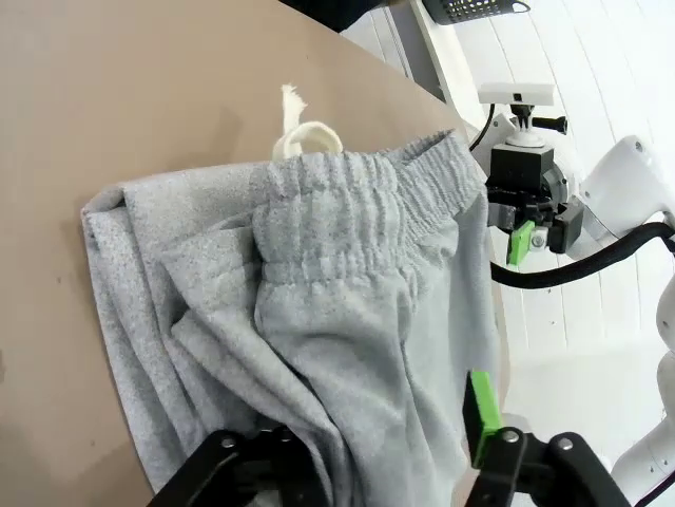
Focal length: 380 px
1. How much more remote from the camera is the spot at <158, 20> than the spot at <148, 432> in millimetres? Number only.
28
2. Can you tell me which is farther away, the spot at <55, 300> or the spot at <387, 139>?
spot at <387, 139>
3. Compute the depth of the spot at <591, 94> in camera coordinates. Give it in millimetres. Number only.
1338
